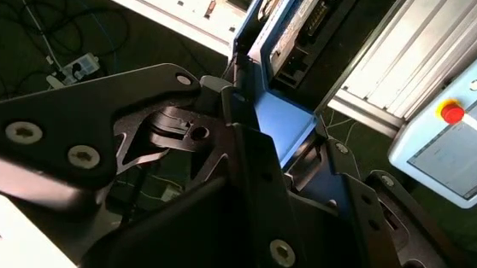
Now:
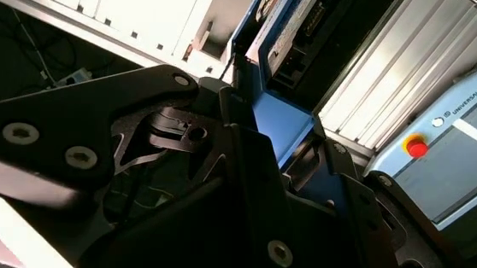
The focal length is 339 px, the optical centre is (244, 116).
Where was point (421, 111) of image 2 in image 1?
[456, 74]
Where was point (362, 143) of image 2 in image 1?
[392, 112]
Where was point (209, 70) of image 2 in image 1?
[232, 29]
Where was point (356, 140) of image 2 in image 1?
[385, 108]
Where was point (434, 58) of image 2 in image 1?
[473, 15]
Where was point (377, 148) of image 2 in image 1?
[407, 116]
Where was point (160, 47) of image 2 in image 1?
[180, 3]
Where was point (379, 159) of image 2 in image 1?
[410, 128]
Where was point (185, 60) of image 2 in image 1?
[206, 17]
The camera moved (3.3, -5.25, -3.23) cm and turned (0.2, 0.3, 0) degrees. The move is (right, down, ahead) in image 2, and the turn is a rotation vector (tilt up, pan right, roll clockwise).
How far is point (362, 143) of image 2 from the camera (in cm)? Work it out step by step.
In image 1: (392, 112)
Lens distortion: small
Corrected for the turn = (392, 112) rotated by (-0.2, -0.3, 0) degrees = (390, 113)
Disparity in y = 113 − 143 = -30 px
Pixels from centre = 113 − 116 = -3 px
Depth = (focal length × move down − pixels from centre × move ahead) / disparity = (339 × (-5.25) − (-3) × (-3.23)) / (-30) = (-1779.75 − 9.69) / (-30) = -1789.44 / (-30) = 59.6 cm
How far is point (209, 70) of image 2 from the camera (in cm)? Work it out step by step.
In image 1: (232, 29)
Lens distortion: small
Corrected for the turn = (232, 29) rotated by (-0.2, -0.3, 0) degrees = (230, 30)
Disparity in y = 30 − 70 = -40 px
Pixels from centre = 30 − 116 = -86 px
Depth = (focal length × move down − pixels from centre × move ahead) / disparity = (339 × (-5.25) − (-86) × (-3.23)) / (-40) = (-1779.75 − 277.78) / (-40) = -2057.53 / (-40) = 51.4 cm
